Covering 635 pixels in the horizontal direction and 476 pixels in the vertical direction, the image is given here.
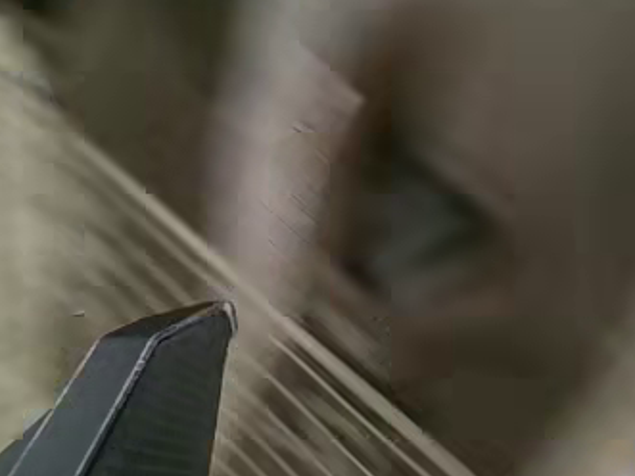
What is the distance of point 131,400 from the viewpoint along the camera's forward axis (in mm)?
72

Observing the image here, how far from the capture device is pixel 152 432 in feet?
0.249

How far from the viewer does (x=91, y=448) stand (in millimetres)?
65

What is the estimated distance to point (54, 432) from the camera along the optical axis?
6.8 cm

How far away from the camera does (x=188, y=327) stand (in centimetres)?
9.0

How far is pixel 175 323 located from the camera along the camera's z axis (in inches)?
3.47

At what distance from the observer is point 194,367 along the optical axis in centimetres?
9.1
